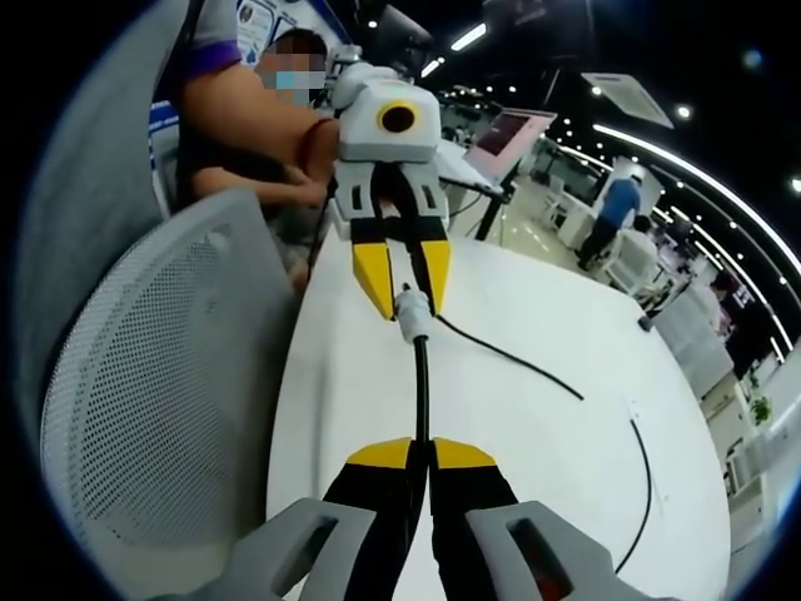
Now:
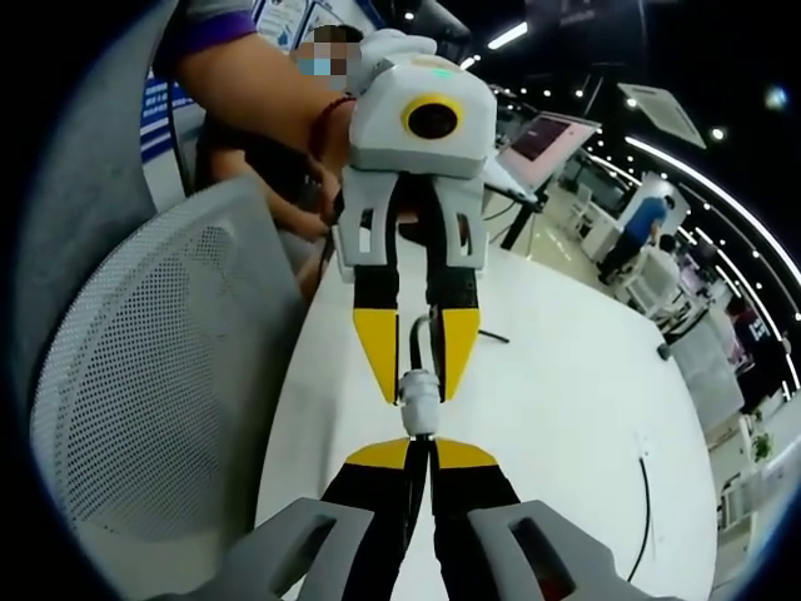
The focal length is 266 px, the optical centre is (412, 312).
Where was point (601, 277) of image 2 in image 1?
[580, 264]
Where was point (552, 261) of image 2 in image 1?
[528, 251]
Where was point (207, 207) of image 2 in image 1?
[210, 212]
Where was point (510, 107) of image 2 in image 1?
[477, 106]
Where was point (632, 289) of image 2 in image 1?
[611, 272]
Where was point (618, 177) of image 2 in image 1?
[590, 165]
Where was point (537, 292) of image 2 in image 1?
[511, 276]
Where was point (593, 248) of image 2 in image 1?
[570, 236]
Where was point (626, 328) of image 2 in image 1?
[604, 305]
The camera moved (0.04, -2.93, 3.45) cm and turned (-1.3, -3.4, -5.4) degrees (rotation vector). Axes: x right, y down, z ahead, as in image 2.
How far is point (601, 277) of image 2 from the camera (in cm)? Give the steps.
Same point in image 1: (580, 264)
Lens distortion: too large to triangulate
Depth by eye ≈ 301.6 cm
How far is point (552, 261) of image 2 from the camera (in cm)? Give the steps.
Same point in image 1: (528, 251)
Lens distortion: too large to triangulate
Depth by eye ≈ 284.3 cm
